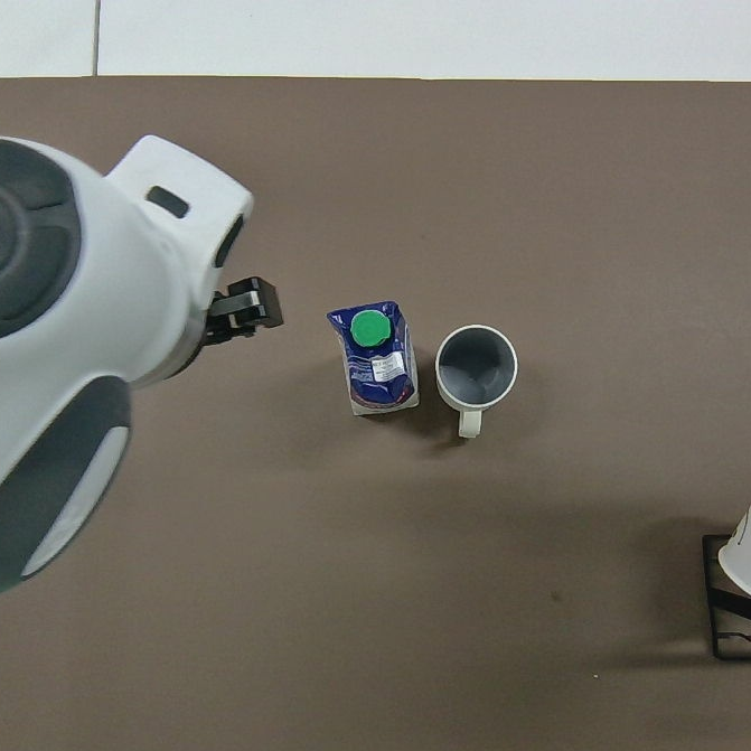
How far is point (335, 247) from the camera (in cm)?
87.7
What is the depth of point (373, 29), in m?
0.912
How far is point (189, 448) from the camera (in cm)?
84.9
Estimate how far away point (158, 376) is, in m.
0.393
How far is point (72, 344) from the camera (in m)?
0.261
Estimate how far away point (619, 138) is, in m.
0.886
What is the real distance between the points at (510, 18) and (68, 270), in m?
0.820
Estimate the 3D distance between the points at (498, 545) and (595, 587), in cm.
11.5
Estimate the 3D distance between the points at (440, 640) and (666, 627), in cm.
24.5
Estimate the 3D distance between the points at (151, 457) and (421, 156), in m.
0.459
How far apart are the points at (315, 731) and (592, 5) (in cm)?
89.1
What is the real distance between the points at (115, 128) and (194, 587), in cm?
53.3
